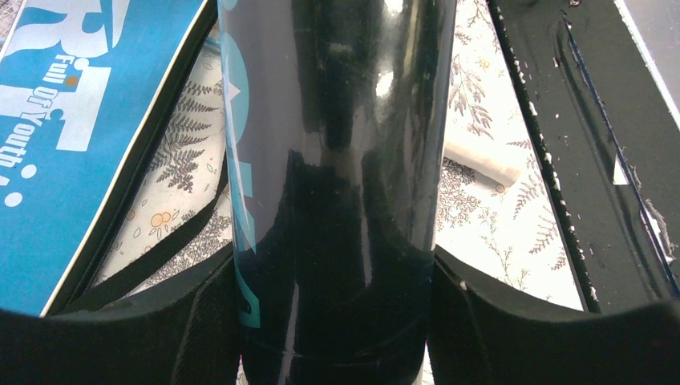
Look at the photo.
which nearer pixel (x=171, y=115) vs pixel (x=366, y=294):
pixel (x=366, y=294)
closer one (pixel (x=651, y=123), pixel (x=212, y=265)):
pixel (x=212, y=265)
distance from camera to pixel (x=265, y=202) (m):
0.086
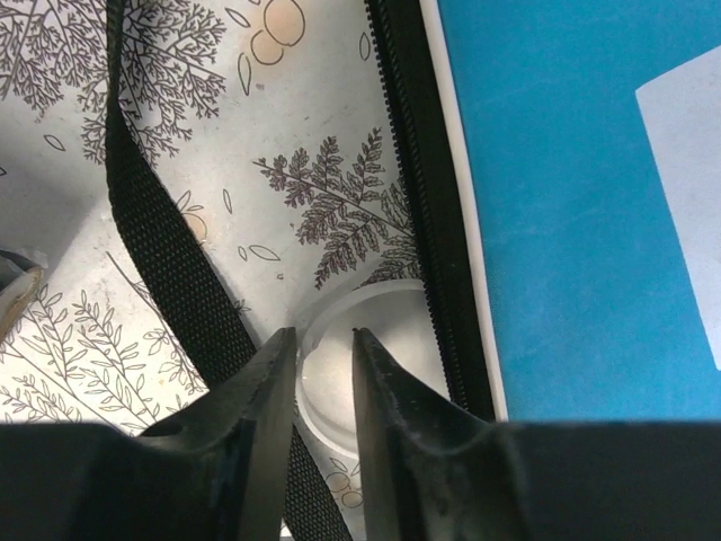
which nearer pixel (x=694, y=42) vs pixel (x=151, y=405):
pixel (x=694, y=42)
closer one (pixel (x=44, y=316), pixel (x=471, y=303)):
pixel (x=471, y=303)
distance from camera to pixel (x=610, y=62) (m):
0.104
